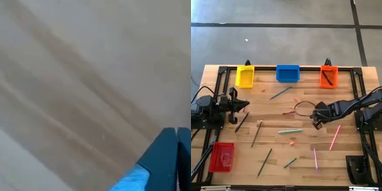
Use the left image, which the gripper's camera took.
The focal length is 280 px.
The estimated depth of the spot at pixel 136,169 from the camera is 70 mm.
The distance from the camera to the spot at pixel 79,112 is 143 mm.
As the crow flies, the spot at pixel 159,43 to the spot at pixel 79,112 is 52 mm.
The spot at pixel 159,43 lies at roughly 132 mm from the camera.
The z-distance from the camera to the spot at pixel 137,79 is 136 mm.
